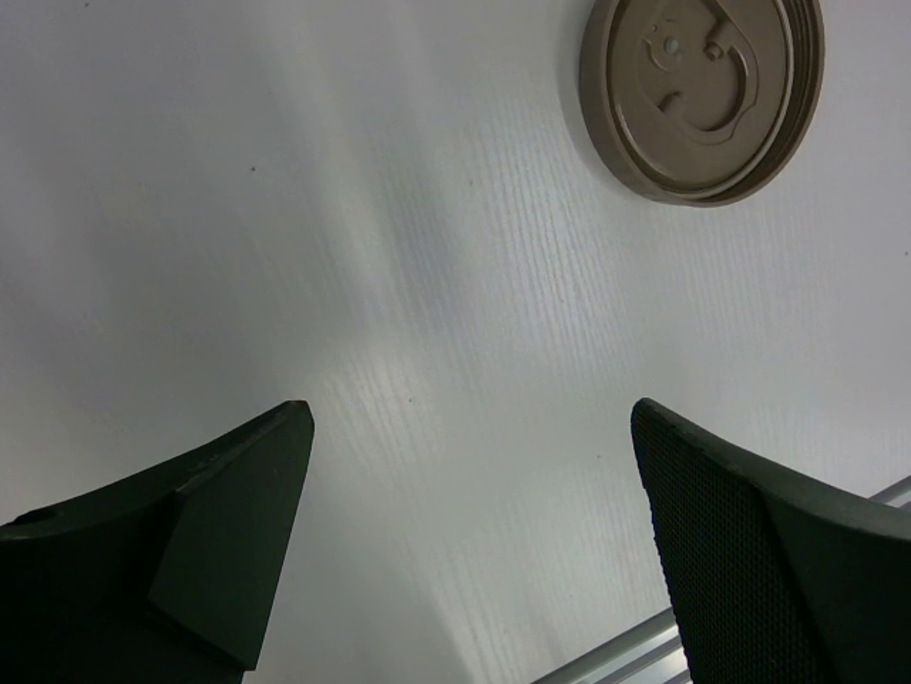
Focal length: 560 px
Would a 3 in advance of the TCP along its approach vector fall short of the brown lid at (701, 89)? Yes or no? Yes
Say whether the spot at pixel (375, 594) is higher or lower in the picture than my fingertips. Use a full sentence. In the picture, the spot at pixel (375, 594) appears lower than the fingertips.
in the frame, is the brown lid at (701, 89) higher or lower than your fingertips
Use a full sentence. In the frame, the brown lid at (701, 89) appears higher than the fingertips.
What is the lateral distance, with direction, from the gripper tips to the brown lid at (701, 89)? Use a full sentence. Relative to the jaws, the side-to-side position of the brown lid at (701, 89) is 4.1 in to the right.
